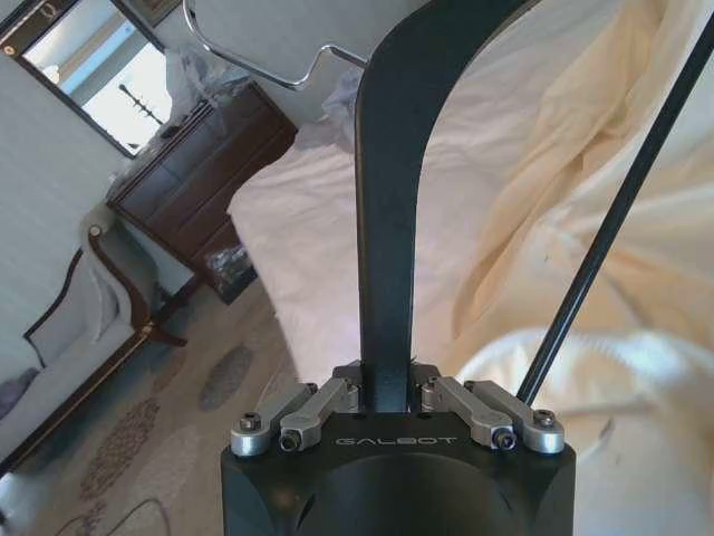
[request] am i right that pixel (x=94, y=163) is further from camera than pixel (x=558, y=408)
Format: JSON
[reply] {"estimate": true}
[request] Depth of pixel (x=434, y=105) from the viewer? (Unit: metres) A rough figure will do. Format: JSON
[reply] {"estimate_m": 0.2}
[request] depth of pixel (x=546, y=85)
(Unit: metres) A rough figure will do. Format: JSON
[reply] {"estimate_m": 0.6}
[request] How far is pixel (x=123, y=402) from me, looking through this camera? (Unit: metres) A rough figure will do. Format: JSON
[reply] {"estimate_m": 2.7}
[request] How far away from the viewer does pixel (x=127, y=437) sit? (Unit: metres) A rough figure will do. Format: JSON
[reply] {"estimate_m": 2.3}
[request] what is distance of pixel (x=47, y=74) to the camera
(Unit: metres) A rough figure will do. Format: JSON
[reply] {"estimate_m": 2.5}
